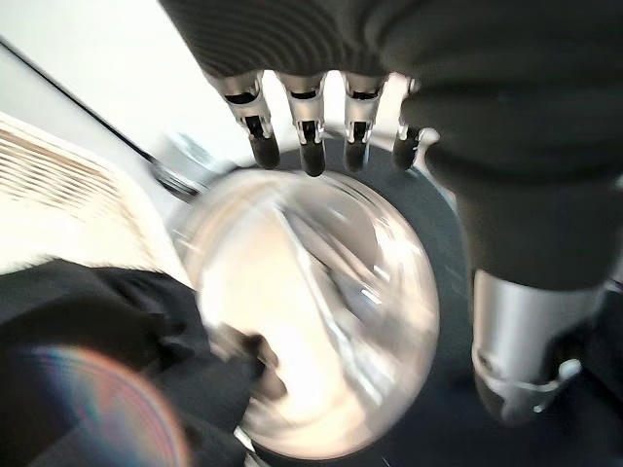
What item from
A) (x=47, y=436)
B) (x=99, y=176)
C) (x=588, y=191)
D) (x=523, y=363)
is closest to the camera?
(x=588, y=191)

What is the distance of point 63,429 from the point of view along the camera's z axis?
12.4 centimetres

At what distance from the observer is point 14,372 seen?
0.402 feet

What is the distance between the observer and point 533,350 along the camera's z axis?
3.08 inches

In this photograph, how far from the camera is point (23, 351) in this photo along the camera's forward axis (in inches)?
5.04

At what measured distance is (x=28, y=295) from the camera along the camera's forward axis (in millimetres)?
140

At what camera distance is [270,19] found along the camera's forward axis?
65 millimetres

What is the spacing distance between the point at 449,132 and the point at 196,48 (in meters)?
0.065

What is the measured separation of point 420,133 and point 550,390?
10.6 cm

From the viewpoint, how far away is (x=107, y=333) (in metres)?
0.151

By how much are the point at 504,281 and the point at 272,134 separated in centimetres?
11.8

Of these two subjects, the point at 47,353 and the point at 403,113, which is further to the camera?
the point at 47,353

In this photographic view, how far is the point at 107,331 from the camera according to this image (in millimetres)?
151

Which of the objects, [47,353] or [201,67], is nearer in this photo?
[201,67]

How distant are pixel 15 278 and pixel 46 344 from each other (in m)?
0.038

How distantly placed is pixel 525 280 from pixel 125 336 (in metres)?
0.173

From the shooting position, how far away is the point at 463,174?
0.062 m

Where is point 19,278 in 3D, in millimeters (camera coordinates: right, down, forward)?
(-142, 13, 144)

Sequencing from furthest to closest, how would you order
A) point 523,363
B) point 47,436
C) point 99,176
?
point 99,176, point 47,436, point 523,363

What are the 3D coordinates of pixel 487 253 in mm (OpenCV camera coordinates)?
(39, 1, 70)

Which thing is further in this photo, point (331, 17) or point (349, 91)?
point (349, 91)

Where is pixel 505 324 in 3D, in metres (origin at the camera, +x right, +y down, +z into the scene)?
(0.048, 0.019, 0.078)

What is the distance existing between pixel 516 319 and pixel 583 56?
0.057m
